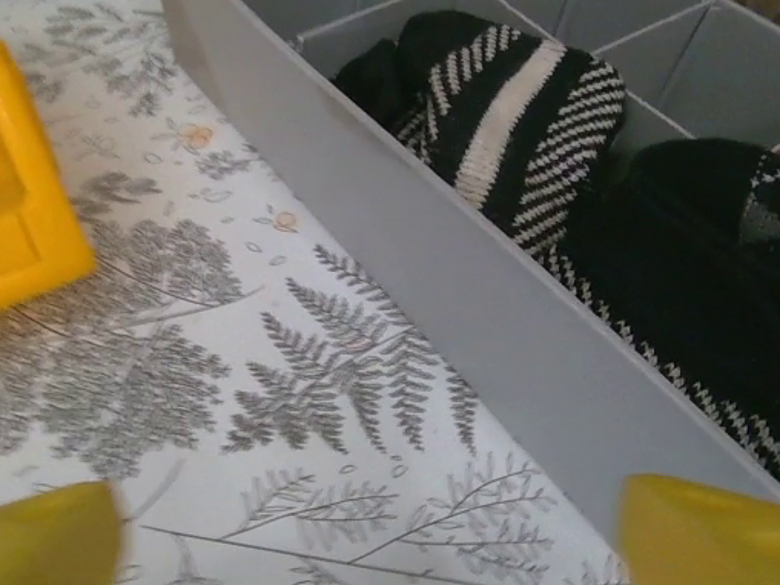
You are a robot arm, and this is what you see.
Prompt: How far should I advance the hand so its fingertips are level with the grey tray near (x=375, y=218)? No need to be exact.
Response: roughly 5 in

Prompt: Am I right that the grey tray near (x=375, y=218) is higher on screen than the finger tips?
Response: yes

